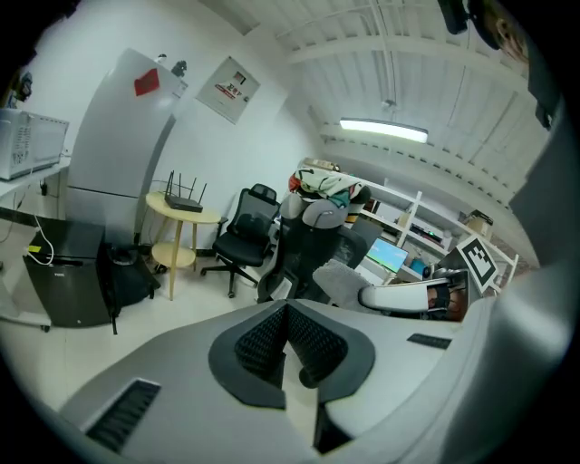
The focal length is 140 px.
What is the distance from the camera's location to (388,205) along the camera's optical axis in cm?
222.8

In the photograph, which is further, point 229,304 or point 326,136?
point 326,136

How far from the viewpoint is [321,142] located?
2.92 m

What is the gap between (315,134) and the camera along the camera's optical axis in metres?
2.63

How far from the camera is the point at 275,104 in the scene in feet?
4.66

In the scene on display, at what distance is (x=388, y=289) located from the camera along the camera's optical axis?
127mm

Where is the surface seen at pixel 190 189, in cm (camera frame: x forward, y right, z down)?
(116.7, -96.9, -38.4)

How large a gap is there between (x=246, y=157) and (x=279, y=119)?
37.78 inches

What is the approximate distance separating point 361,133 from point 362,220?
78.24 inches

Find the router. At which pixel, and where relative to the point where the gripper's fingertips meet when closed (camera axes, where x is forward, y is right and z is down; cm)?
(184, 205), offset (70.2, -73.0, -21.5)

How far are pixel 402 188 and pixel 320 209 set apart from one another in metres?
3.38

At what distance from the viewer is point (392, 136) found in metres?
1.91

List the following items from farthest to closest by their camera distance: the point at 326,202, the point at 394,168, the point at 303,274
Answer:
the point at 394,168, the point at 303,274, the point at 326,202

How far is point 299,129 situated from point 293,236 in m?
2.36

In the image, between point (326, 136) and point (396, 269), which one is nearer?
point (396, 269)

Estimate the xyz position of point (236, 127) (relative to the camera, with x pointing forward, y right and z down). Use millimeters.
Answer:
(1253, -565, -1114)

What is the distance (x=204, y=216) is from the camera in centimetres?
94.1

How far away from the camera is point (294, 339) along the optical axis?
8.3cm
